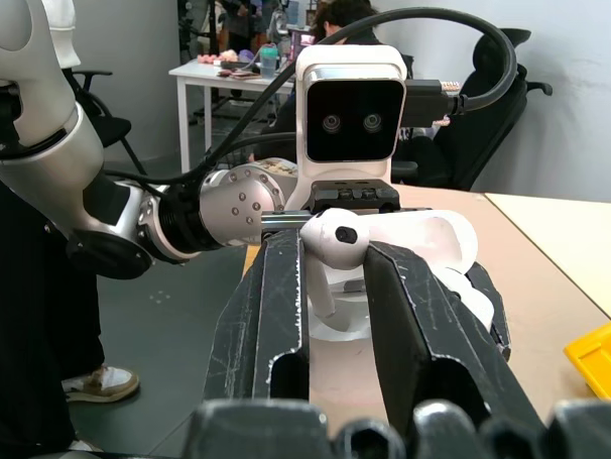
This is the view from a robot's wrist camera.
### Which of pixel column 56, row 185 and pixel column 83, row 259 is the camera farther from? Format: JSON
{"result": "pixel column 83, row 259"}

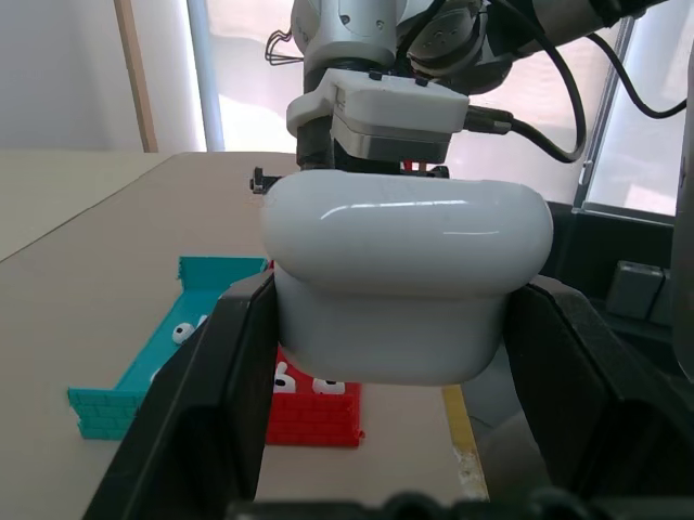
### Which of pixel column 553, row 281 and pixel column 451, row 43 is the camera farther from? Format: JSON
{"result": "pixel column 451, row 43"}

